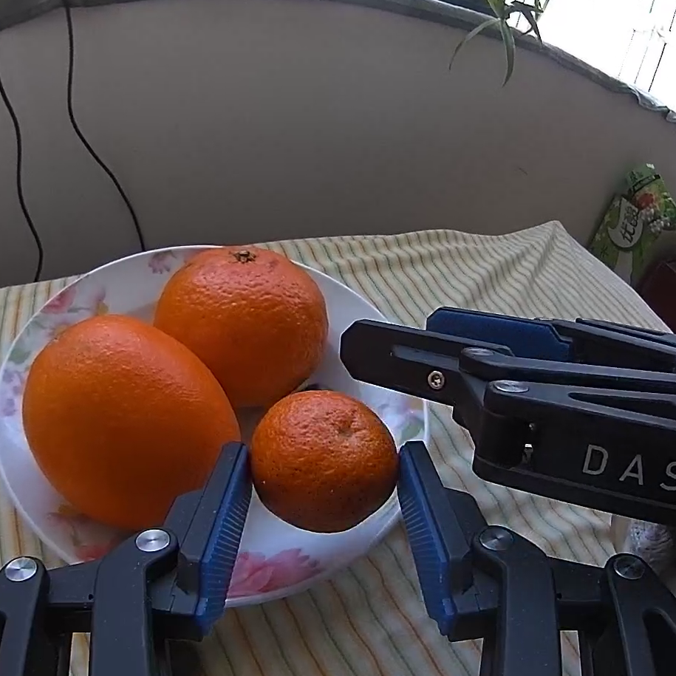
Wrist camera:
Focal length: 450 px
Output the position of the small mandarin relative to the camera: x, y, z in centimetres, axes x forward, y left, z up.
(10.0, -0.1, -2.8)
